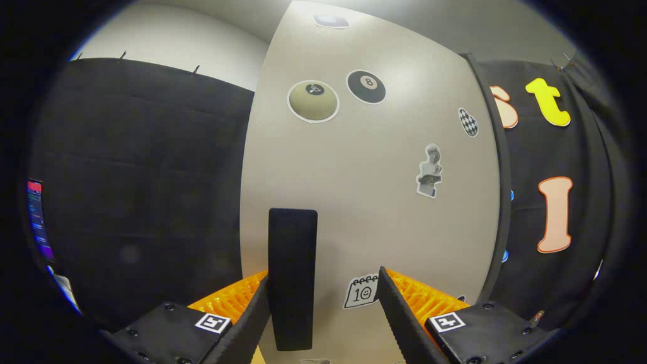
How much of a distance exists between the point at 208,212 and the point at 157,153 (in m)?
0.430

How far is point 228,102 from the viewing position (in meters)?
1.071

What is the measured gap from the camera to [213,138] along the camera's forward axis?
974mm

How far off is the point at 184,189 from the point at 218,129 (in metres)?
0.422

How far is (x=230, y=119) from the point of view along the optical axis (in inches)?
42.03

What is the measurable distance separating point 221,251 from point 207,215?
21.8 centimetres

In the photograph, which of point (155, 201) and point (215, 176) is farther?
point (215, 176)

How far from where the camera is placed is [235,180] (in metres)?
1.033

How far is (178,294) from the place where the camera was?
64.4cm

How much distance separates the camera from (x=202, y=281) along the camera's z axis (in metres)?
0.761

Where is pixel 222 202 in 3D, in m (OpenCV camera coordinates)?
(-0.512, 0.113, 0.956)

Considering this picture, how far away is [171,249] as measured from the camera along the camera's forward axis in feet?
2.307

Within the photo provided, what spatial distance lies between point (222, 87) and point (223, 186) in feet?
2.337

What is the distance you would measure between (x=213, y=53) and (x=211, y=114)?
810mm

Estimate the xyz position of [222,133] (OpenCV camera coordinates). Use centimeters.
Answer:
(-56.0, -30.9, 101.8)

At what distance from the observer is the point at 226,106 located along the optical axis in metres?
1.058

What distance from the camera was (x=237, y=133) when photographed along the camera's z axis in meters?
1.089

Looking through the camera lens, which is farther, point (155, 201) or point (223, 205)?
point (223, 205)

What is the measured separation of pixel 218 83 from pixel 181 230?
994 millimetres

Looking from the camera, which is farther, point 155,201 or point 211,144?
point 211,144

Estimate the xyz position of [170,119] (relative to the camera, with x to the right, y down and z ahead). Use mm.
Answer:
(-783, -373, 794)
